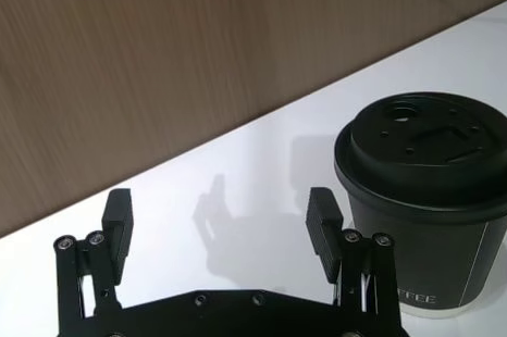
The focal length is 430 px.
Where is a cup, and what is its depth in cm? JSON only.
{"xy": [429, 199], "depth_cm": 18.4}
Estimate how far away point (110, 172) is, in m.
0.402
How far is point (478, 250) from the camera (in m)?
0.195
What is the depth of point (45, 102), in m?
0.349
